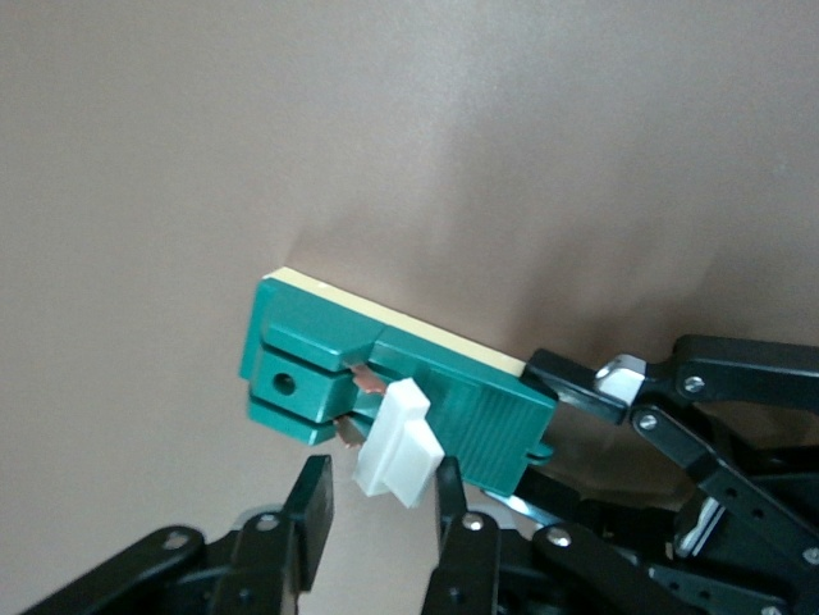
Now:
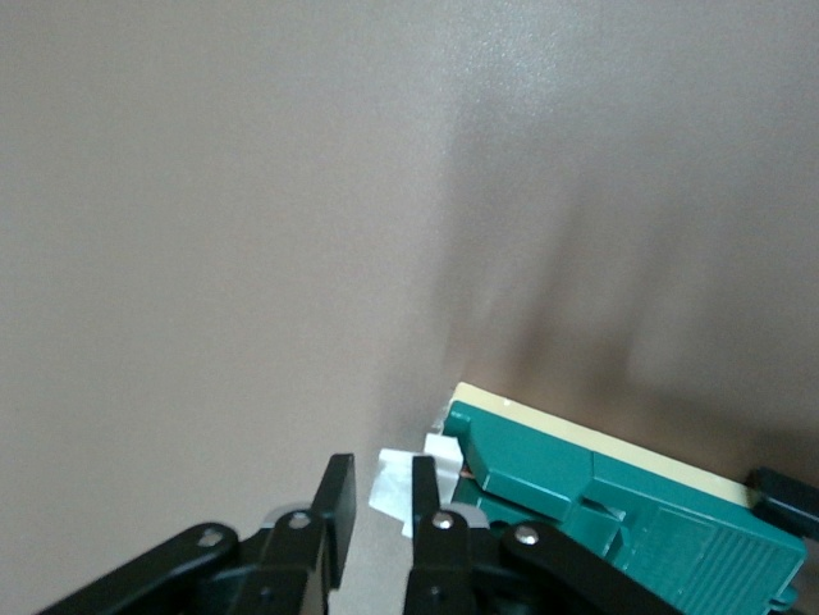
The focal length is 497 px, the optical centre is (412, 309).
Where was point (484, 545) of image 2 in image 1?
on the gripper
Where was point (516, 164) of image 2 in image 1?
[323, 51]
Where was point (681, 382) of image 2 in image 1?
[472, 266]
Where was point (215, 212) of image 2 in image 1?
[52, 94]
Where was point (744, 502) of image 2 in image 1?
[518, 373]
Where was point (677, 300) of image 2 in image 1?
[465, 186]
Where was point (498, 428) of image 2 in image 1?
[299, 299]
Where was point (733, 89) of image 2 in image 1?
out of view
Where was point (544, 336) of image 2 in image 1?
[354, 221]
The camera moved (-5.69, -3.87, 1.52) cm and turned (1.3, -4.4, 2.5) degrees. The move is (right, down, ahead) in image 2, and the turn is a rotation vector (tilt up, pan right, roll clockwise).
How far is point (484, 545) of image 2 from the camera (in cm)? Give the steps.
Match in image 1: it moves with the camera, so can't triangulate
Estimated depth ≈ 11.5 cm
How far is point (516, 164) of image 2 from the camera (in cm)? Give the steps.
Match in image 1: (323, 51)
Lens distortion: small
Without the rotation = (323, 51) rotated by (-1.3, 4.4, -2.5) degrees = (352, 71)
Disparity in x = 352 - 516 = -164 px
Pixels from centre = 352 - 412 = -60 px
Depth = (focal length · move right - pixels from centre · move ahead) / disparity = (497 · (-5.69) - (-60) · 1.52) / (-164) = (-2827.93 - (-91.2)) / (-164) = -2736.73 / (-164) = 16.7 cm
